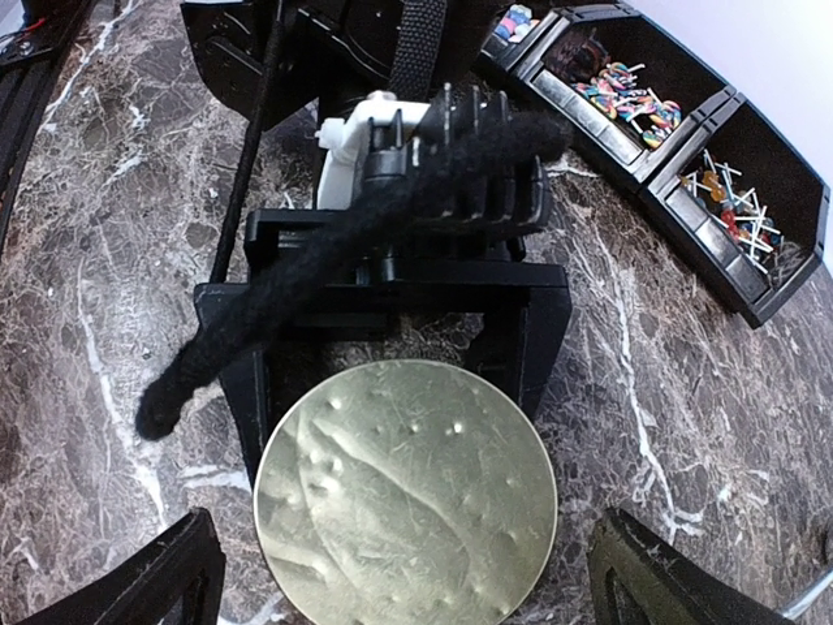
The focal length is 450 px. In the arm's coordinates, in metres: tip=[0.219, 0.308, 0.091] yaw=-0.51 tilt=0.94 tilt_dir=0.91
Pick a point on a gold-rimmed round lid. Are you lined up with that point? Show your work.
Gold-rimmed round lid: at (406, 482)
Spot straight below the gripper: (397, 539)
Error right in the picture ~ 0.003 m
Error up in the picture ~ 0.015 m
Picture right, in the arm's axes = (cos(yaw), sin(yaw)) = (cos(-0.51), sin(-0.51)) = (0.873, -0.488)
Picture up, in the arm's axes = (-sin(yaw), cos(yaw)) = (0.488, 0.873)
Move = error right * picture right + error up * picture up = 0.003 * (0.873, -0.488) + 0.015 * (0.488, 0.873) = (0.010, 0.012) m
Target = tip + move = (0.219, 0.308) + (0.010, 0.012) = (0.229, 0.320) m
Distance to move = sqrt(0.010**2 + 0.012**2) = 0.016 m
Lined up (within 0.02 m)? 0.016 < 0.02, so yes
